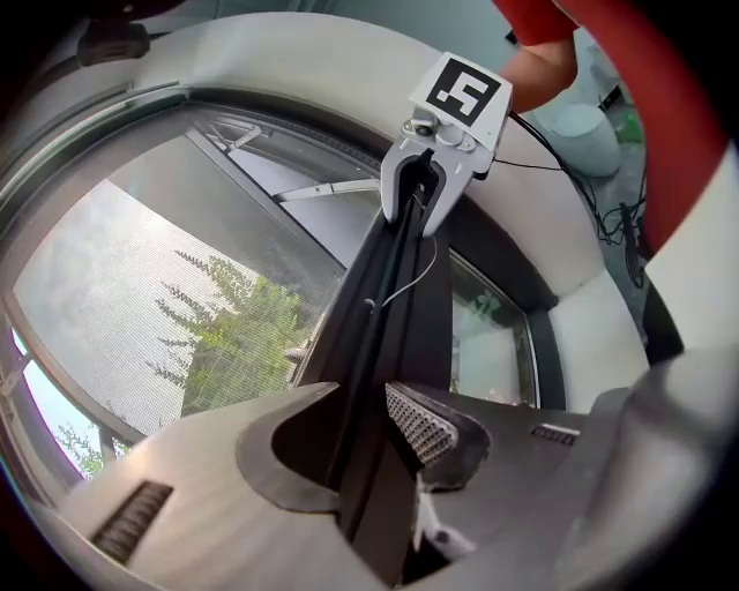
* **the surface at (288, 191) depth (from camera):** 0.427m
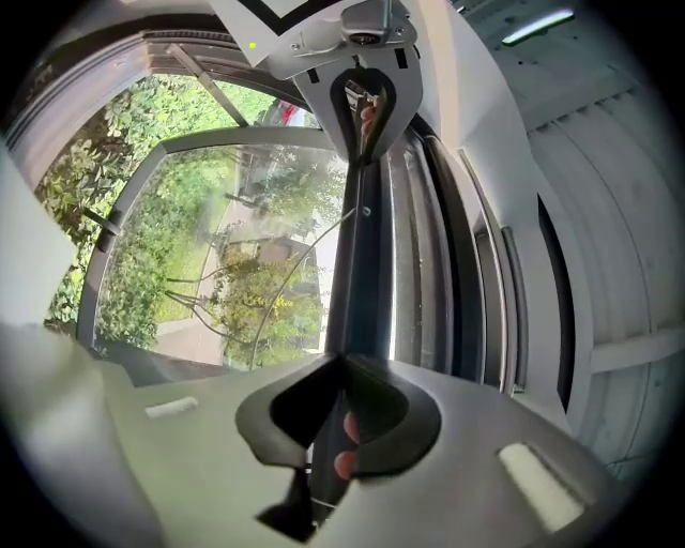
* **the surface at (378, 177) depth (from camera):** 0.150m
